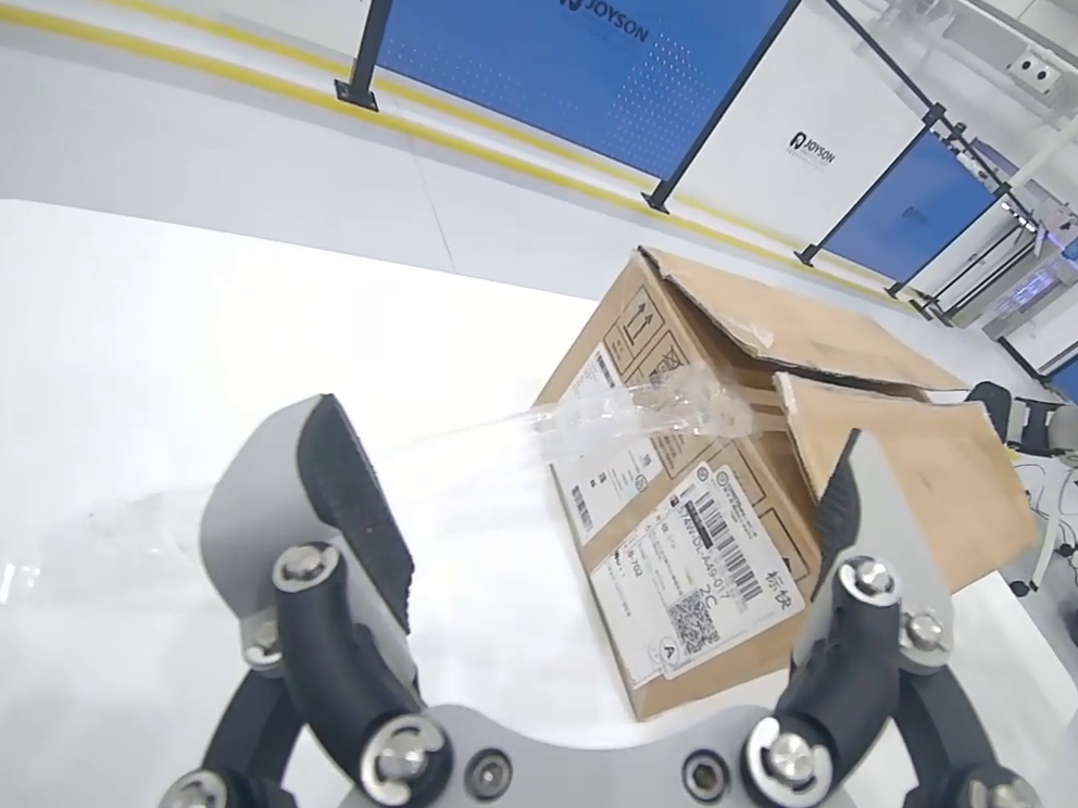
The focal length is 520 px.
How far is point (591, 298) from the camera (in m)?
1.835
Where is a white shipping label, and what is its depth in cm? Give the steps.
Pixel: (699, 576)
Edges: (649, 515), (722, 650)
Apparent span = √((722 − 649)² + (650 − 515)²) = 153 px
Actual span ≈ 7.8 cm
Depth = focal length × actual span ÷ apparent span = 520 × 7.8 ÷ 153 = 26.5 cm
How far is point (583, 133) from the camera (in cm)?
226.7
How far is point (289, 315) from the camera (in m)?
0.358
